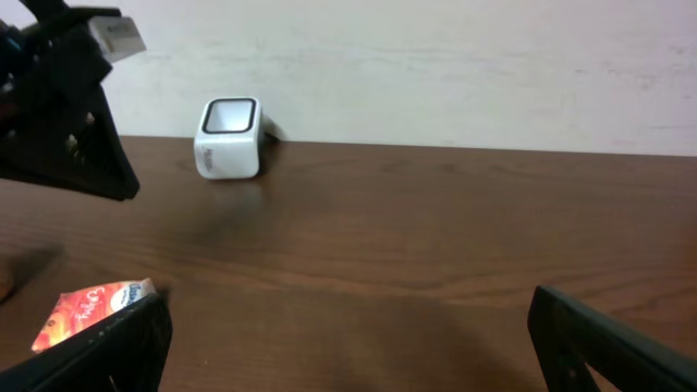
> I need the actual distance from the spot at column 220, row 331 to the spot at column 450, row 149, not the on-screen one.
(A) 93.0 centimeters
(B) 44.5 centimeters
B
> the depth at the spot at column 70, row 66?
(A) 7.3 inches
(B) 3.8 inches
A
